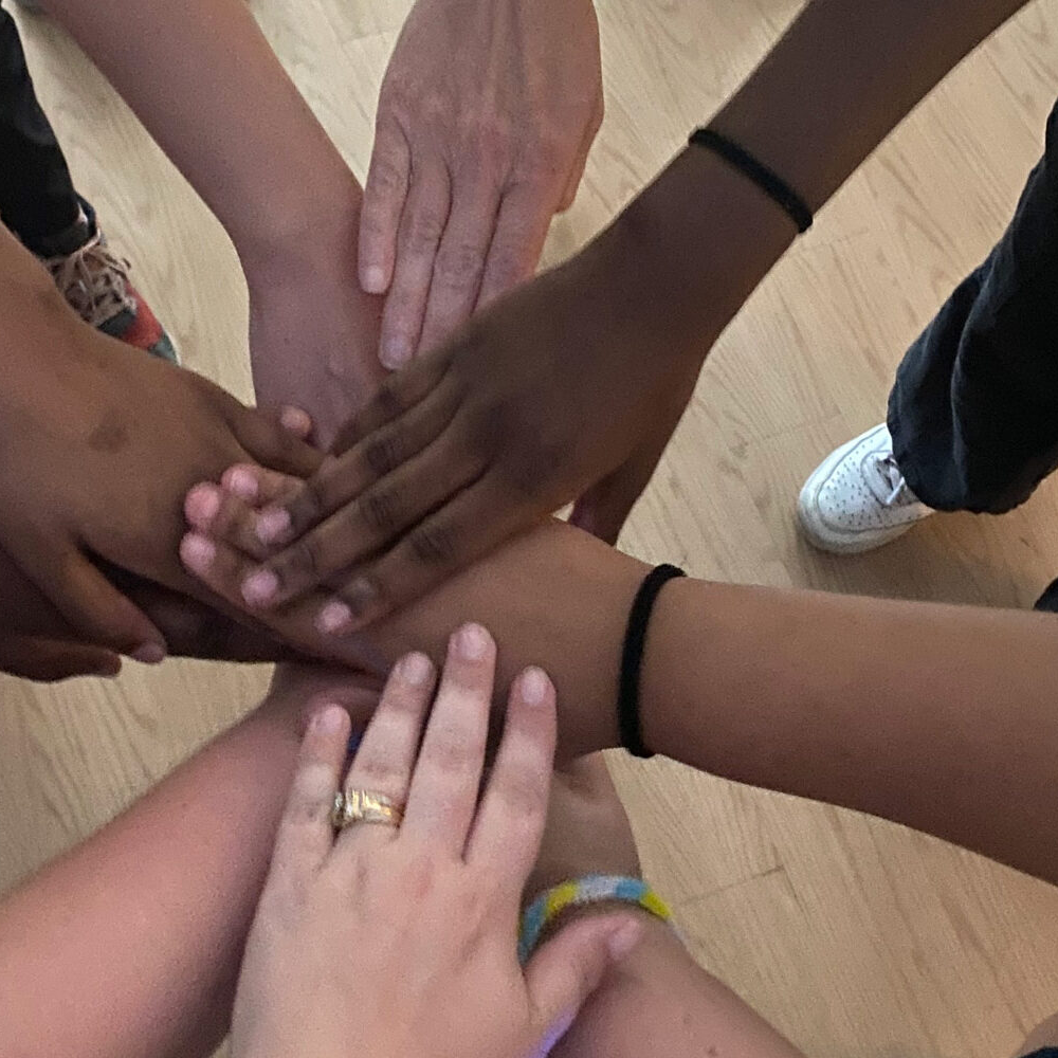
> So is the point at x=709, y=814 further from the camera than 8.3 ft, would you say?
Nope.
> How much farther off is the white sneaker at x=859, y=496 than the point at x=193, y=445, in feet?
1.1 ft.
> Need depth of the point at x=746, y=523 from the camera. Give it in feet.
4.8 ft.
> Which is closer to the camera if you compare the point at x=160, y=517 and the pink and black sneaker at x=103, y=287?
The point at x=160, y=517.
